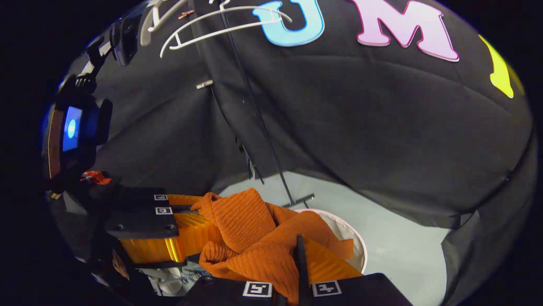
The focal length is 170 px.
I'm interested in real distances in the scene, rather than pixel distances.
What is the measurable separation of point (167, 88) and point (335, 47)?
0.91 metres

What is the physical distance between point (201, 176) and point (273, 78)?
93.2cm

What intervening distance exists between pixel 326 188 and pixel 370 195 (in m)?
0.34

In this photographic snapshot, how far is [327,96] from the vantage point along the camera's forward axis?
61.0 centimetres

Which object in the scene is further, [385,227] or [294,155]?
[294,155]

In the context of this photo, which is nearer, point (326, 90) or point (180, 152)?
point (326, 90)

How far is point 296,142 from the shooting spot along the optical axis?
1.06 m

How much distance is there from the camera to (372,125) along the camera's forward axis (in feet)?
1.86

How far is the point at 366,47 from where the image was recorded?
357 mm

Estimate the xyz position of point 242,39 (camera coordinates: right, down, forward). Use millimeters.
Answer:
(-158, -611, 612)

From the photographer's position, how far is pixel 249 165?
1.39 metres

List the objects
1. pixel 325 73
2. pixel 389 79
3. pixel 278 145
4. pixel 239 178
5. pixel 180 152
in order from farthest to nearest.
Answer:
pixel 239 178 → pixel 278 145 → pixel 180 152 → pixel 325 73 → pixel 389 79

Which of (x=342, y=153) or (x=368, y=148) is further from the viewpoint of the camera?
(x=342, y=153)

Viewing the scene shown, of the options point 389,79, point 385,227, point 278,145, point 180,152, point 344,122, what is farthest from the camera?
point 278,145

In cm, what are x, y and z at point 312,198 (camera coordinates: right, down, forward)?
(28.8, 36.5, 110.8)

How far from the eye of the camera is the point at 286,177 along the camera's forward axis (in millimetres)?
1342

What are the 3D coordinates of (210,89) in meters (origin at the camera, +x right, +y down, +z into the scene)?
(-0.385, -0.450, 0.917)

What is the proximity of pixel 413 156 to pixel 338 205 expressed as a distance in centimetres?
64.3

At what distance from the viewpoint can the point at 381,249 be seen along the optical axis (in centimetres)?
65.5

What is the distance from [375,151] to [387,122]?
18.4 cm

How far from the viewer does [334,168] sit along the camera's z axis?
935 mm

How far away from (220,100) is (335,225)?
38.03 inches

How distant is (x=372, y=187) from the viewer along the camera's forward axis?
821 millimetres
